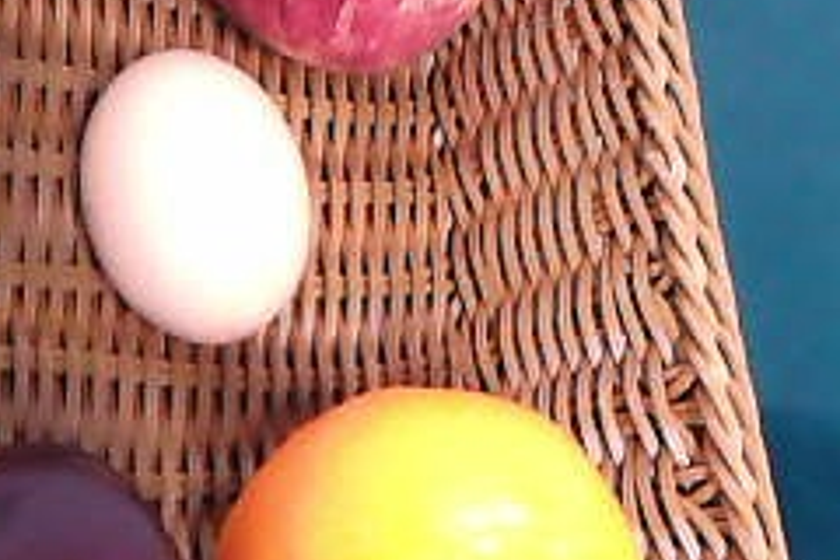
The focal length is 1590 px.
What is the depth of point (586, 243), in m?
0.332
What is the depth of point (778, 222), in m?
0.408
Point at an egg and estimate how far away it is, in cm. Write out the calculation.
Position in the image: (190, 169)
Edges: (196, 54), (196, 341)
Apparent span = 341 - 54 = 287 px
Physical span ≈ 5.6 cm
Depth = focal length · physical span / apparent span = 1590 · 5.6 / 287 = 31.0 cm
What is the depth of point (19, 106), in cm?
33.0
